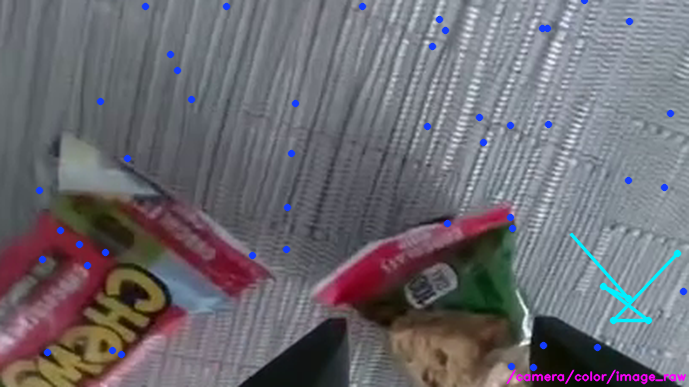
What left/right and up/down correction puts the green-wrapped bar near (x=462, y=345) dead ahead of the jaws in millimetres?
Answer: 6 mm right / 6 mm down
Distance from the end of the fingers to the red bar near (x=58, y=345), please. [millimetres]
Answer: 70 mm
